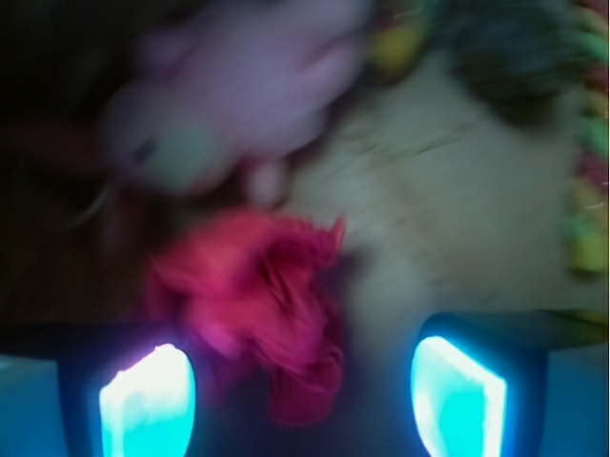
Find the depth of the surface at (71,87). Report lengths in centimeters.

roughly 8.9 centimeters

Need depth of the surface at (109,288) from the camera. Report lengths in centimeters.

roughly 9.9 centimeters

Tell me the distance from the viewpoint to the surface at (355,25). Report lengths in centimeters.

roughly 7.4 centimeters

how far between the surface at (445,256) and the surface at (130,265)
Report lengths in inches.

roughly 4.2 inches

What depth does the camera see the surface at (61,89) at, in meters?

roughly 0.087 meters

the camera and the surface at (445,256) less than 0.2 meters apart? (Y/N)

Y

